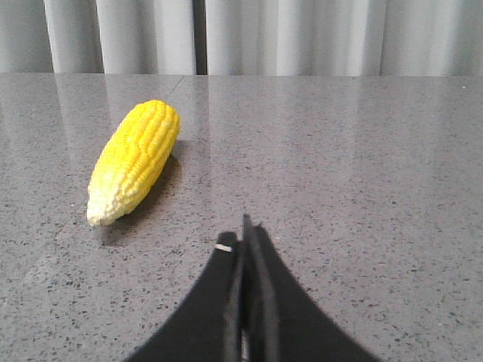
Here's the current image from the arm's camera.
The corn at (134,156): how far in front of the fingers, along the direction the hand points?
8.2 in.
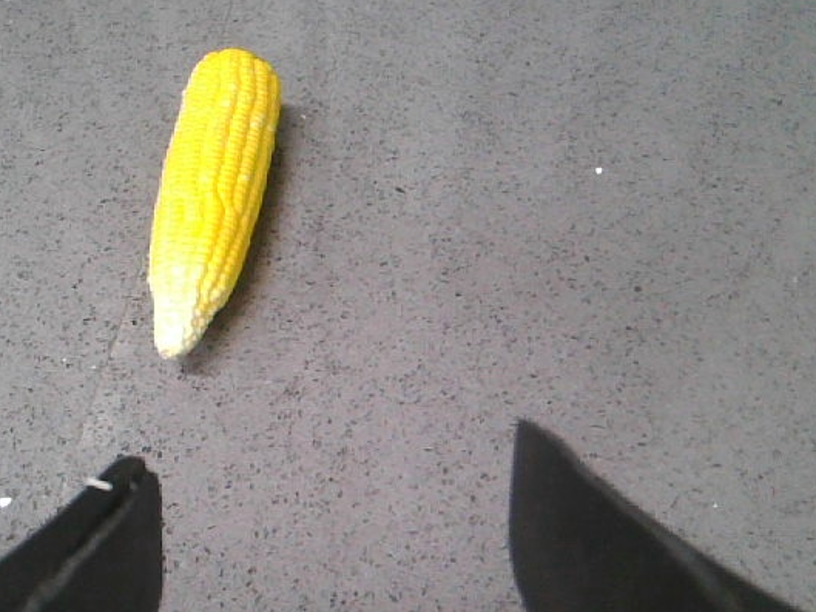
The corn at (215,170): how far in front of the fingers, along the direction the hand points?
9.8 in.
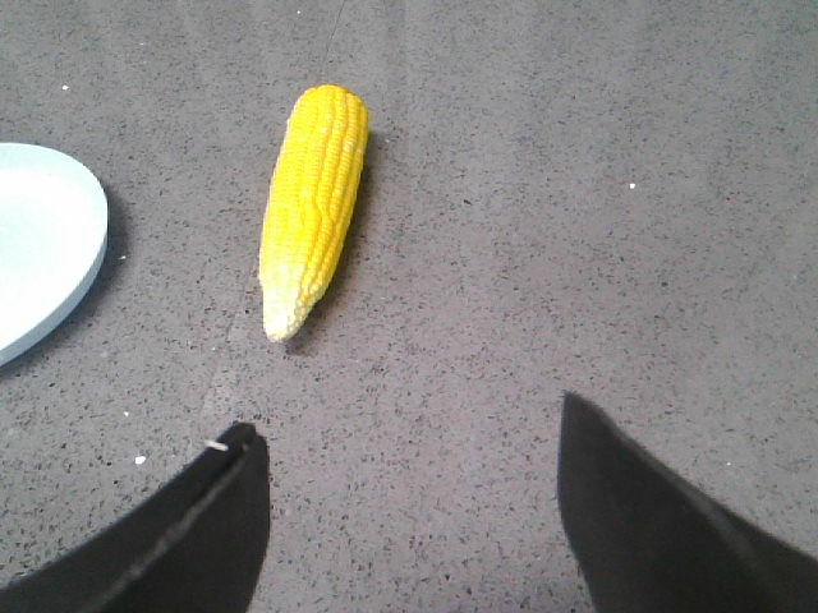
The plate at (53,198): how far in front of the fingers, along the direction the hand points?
11.5 in.
